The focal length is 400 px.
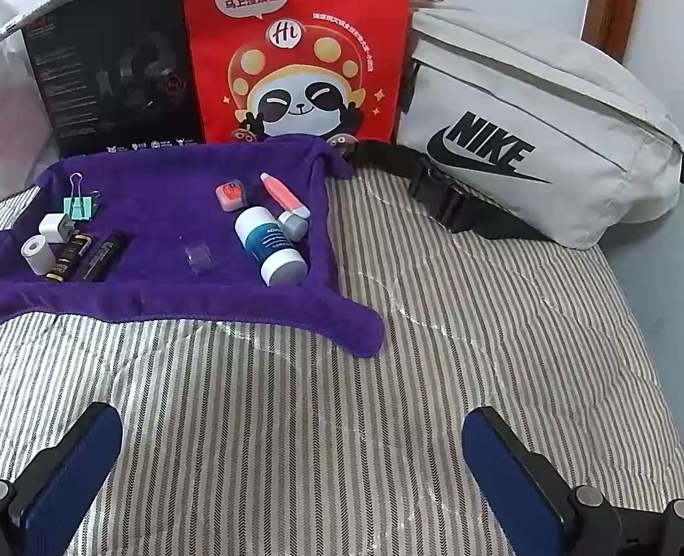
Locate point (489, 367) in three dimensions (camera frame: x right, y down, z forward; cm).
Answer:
(12.1, 7.0, 30.2)

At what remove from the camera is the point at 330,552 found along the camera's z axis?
0.676 ft

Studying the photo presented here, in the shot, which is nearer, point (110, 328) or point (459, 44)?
point (110, 328)

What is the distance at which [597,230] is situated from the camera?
0.38m

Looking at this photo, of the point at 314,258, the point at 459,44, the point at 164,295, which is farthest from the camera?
the point at 459,44

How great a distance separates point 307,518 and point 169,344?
171 mm

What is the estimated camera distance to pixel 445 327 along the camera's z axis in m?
0.32

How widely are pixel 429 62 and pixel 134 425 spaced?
0.44m

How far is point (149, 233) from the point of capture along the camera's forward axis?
365mm

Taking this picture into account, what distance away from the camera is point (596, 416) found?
0.906 ft

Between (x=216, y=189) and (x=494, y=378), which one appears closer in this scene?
(x=494, y=378)

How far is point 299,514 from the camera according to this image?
0.22 meters

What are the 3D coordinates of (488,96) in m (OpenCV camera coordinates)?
(0.155, -0.185, 0.362)

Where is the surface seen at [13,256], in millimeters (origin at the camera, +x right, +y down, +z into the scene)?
(-334, -26, 308)

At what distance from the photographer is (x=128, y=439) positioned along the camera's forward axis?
0.785 feet

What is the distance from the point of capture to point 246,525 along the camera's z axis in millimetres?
212

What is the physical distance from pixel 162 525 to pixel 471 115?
0.45 m

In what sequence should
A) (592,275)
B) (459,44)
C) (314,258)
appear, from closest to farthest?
(314,258)
(459,44)
(592,275)

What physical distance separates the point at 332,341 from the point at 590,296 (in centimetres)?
27.8

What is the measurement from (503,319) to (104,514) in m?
0.35

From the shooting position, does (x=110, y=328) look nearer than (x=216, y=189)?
Yes

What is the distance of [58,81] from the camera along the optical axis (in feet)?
1.15

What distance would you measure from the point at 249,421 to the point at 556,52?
1.404 ft
